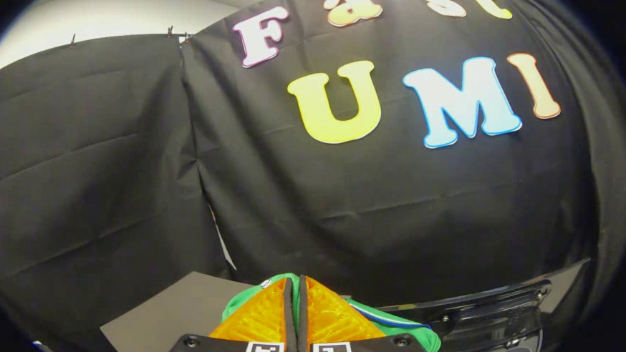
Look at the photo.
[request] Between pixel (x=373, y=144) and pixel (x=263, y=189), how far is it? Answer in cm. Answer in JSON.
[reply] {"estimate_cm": 45.7}
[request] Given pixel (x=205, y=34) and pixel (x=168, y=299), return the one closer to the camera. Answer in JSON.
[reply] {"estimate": "pixel (x=168, y=299)"}
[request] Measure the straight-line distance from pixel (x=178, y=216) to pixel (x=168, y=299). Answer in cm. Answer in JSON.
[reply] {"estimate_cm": 53.5}
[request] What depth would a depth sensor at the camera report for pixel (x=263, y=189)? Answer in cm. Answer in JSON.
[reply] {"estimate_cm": 90.1}
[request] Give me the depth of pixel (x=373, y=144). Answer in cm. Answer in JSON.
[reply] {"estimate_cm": 77.2}
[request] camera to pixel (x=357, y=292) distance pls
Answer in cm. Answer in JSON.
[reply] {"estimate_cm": 86.2}
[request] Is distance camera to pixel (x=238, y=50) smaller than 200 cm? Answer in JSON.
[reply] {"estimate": true}
